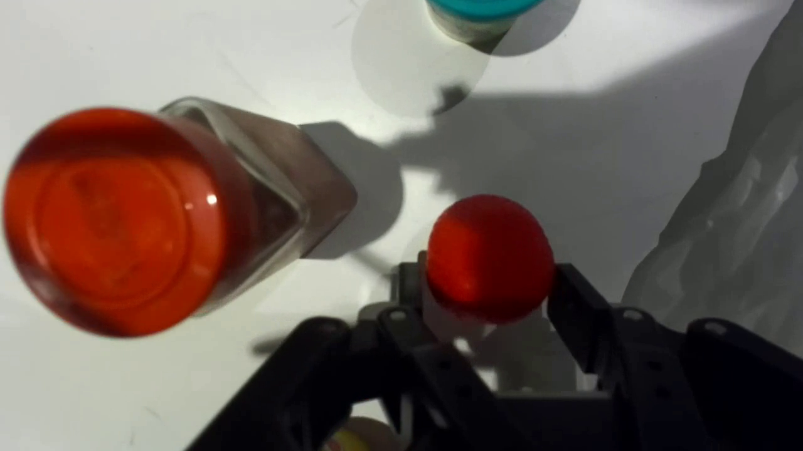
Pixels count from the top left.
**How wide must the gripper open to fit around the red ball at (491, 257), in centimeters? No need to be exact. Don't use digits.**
Four centimetres.

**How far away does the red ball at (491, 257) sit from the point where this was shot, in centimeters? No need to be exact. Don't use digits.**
Fourteen centimetres.

